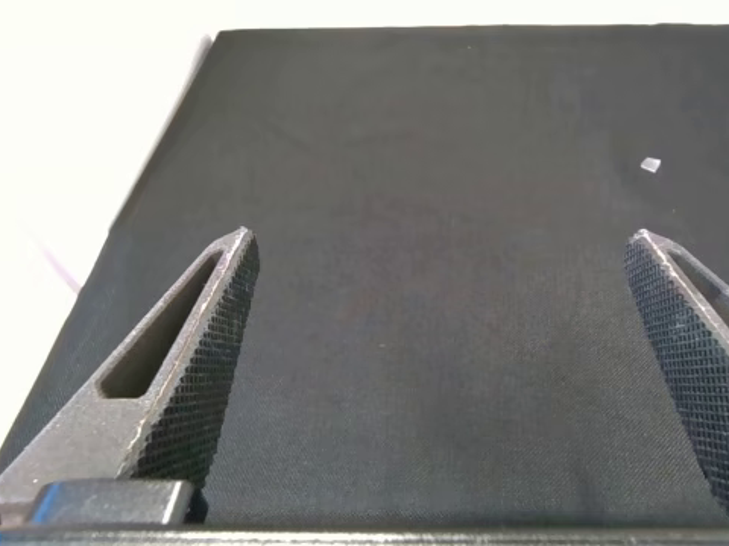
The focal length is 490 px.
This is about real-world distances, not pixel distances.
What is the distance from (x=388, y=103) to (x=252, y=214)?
20.3cm

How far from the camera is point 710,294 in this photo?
0.302 feet

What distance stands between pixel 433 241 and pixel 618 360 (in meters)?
0.16

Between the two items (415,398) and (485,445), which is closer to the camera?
(485,445)

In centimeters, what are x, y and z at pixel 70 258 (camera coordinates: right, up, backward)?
(-22.5, 1.1, -39.0)

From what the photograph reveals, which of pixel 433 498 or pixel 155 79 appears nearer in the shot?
pixel 433 498

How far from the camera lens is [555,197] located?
415 mm

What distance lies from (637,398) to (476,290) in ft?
0.42

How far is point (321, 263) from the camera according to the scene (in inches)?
15.17

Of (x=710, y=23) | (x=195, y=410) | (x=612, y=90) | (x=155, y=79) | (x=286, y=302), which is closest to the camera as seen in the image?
(x=195, y=410)

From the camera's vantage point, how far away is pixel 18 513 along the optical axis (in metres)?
0.07

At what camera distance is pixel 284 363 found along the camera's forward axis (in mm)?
333

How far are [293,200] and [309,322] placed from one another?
12.9 cm

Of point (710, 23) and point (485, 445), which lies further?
point (710, 23)

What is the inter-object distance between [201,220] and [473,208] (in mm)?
230

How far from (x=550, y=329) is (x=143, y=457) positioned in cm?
30.9

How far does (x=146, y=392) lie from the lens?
0.08m

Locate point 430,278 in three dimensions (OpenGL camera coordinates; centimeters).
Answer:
(5.1, -0.4, -37.0)

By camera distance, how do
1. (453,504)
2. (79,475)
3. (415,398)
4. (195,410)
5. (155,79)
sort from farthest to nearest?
(155,79) > (415,398) > (453,504) > (195,410) > (79,475)

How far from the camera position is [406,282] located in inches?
14.49

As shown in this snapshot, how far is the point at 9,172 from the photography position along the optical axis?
463 millimetres

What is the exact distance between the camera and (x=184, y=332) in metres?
0.09

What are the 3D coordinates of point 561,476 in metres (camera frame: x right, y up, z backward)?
(0.113, -0.117, -0.273)
